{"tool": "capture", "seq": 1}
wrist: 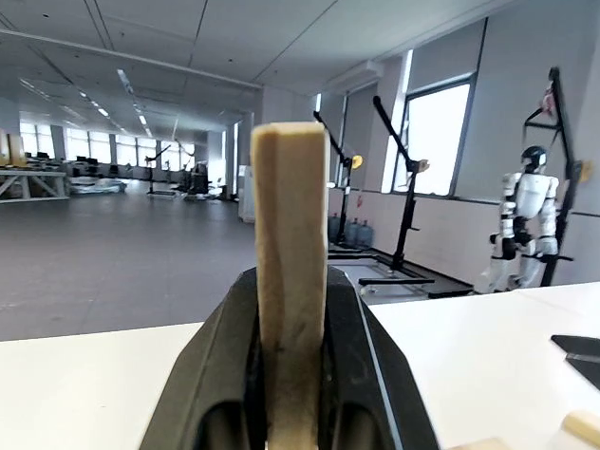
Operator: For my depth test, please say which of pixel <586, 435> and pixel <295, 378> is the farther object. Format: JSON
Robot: {"value": "pixel <586, 435>"}
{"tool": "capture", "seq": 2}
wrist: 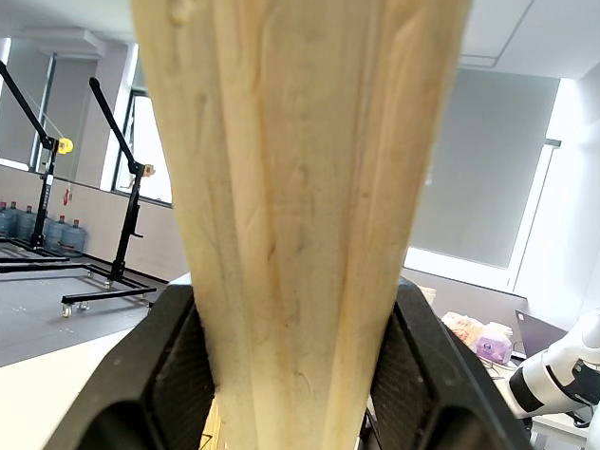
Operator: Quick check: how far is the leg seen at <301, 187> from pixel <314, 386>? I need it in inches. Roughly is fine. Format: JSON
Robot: {"value_in": 2}
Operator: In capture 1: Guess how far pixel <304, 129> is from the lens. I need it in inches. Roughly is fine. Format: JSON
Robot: {"value_in": 2}
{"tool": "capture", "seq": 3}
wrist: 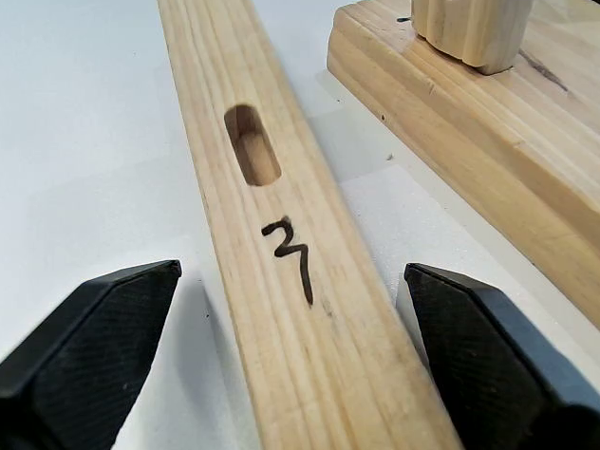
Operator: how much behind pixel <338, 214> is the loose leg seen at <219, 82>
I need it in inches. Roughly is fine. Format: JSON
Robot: {"value_in": 1}
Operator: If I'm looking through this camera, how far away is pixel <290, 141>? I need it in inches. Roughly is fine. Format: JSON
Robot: {"value_in": 4}
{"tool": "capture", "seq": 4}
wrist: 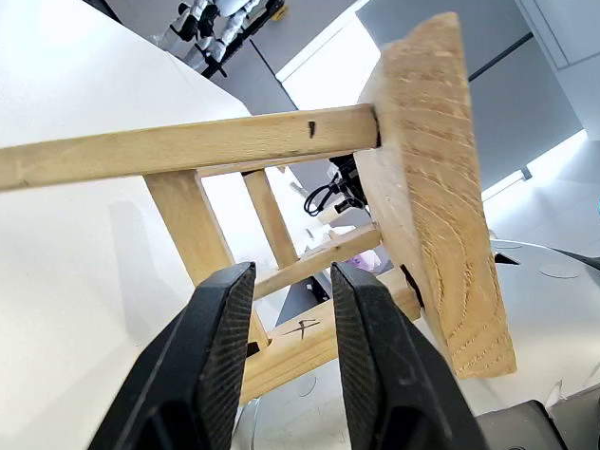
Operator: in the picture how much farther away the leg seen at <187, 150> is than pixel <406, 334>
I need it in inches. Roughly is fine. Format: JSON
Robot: {"value_in": 2}
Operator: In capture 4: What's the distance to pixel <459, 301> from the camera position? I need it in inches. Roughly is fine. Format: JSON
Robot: {"value_in": 4}
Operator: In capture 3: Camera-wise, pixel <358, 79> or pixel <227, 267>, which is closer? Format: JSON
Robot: {"value": "pixel <227, 267>"}
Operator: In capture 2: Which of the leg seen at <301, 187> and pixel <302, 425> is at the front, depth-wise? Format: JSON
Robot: {"value": "leg seen at <301, 187>"}
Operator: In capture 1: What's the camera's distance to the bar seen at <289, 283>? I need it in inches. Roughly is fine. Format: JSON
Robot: {"value_in": 2}
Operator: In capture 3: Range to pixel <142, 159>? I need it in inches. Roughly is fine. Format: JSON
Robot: {"value_in": 5}
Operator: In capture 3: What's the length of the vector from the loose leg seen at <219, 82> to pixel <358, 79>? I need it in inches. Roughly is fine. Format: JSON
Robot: {"value_in": 3}
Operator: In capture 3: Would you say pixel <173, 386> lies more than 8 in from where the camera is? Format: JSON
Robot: {"value": false}
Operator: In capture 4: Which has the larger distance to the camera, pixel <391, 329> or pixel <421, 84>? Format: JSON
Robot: {"value": "pixel <421, 84>"}
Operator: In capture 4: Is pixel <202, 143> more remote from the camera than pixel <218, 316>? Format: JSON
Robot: {"value": true}
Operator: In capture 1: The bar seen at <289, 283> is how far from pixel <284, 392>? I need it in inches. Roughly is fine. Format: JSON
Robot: {"value_in": 1}
